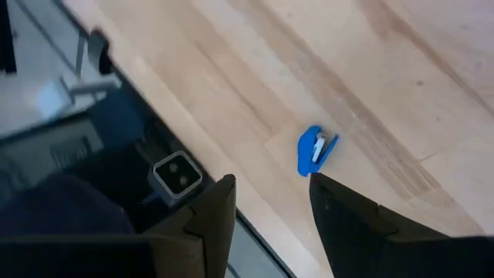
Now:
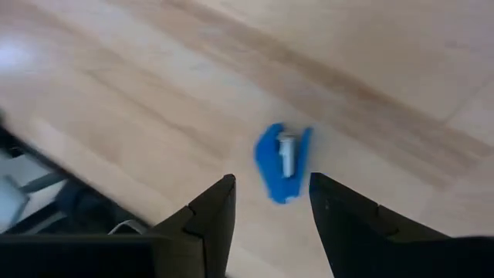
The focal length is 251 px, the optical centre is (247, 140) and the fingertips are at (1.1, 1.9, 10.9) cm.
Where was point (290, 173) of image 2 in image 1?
[316, 160]
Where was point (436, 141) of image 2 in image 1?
[410, 170]
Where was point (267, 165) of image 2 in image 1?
[303, 150]
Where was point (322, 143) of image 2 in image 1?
[342, 148]
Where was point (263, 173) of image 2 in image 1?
[298, 154]
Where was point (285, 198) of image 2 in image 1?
[307, 174]
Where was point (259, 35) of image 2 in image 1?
[327, 69]
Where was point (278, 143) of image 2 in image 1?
[316, 138]
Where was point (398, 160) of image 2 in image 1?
[384, 174]
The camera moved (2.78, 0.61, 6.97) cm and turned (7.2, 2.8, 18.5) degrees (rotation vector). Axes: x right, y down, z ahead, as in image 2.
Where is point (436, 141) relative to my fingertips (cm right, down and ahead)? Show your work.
Same point in image 1: (410, 170)
Lens distortion: small
Without the rotation = (410, 170) rotated by (-7.2, -2.8, -18.5) degrees = (401, 150)
Disparity in x = 401 - 436 = -35 px
Pixels from centre = 401 - 247 = 154 px
Depth = (focal length * move right - pixels from centre * move ahead) / disparity = (251 * 2.78 - 154 * 6.97) / (-35) = (697.78 - 1073.38) / (-35) = -375.6 / (-35) = 10.7 cm
Right of the camera = (x - centre x) * depth / focal length = (436 - 247) * 10.7 / 251 = 8.1 cm
Down from the camera = (y - centre y) * depth / focal length = (141 - 140) * 10.7 / 251 = 0.0 cm
Offset = (right, down, depth) - fingertips = (8.1, 0.0, 10.7) - (1.1, 1.9, 10.9) = (7.0, -1.9, -0.2) cm
Between the fingers? no
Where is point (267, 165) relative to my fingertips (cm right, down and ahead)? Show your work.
Same point in image 1: (303, 150)
Lens distortion: small
Without the rotation = (303, 150) rotated by (-7.2, -2.8, -18.5) degrees = (296, 165)
Disparity in x = 296 - 267 = 29 px
Pixels from centre = 296 - 247 = 49 px
Depth = (focal length * move right - pixels from centre * move ahead) / disparity = (251 * 2.78 - 49 * 6.97) / 29 = (697.78 - 341.53) / 29 = 356.25 / 29 = 12.3 cm
Right of the camera = (x - centre x) * depth / focal length = (267 - 247) * 12.3 / 251 = 1.0 cm
Down from the camera = (y - centre y) * depth / focal length = (165 - 140) * 12.3 / 251 = 1.2 cm
Offset = (right, down, depth) - fingertips = (1.0, 1.2, 12.3) - (1.1, 1.9, 10.9) = (-0.1, -0.7, 1.4) cm
Between the fingers? no
